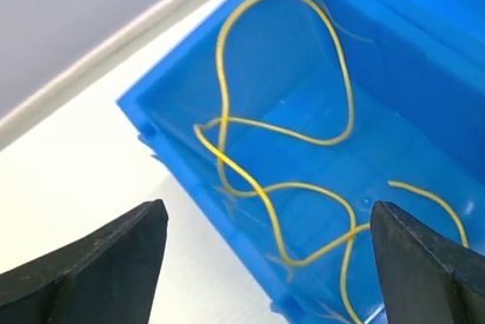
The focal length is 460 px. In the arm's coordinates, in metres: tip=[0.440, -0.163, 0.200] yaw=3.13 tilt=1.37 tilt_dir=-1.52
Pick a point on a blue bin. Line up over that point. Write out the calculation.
Blue bin: at (466, 41)
Spot straight below the gripper: (359, 301)
Error right in the image ~ 0.082 m
Error up in the image ~ 0.104 m
Image right, in the arm's axes = (cos(yaw), sin(yaw)) = (cos(3.13), sin(3.13)) = (-1.000, 0.012)
Image up, in the arm's axes = (-sin(yaw), cos(yaw)) = (-0.012, -1.000)
Move = error right * image right + error up * image up = 0.082 * (-1.000, 0.012) + 0.104 * (-0.012, -1.000) = (-0.083, -0.103) m
New position = tip + move = (0.440, -0.163) + (-0.083, -0.103) = (0.357, -0.266) m
Distance to move = sqrt((-0.083)**2 + (-0.103)**2) = 0.132 m
Lined up already (within 0.02 m)? 0.132 >= 0.02, so no
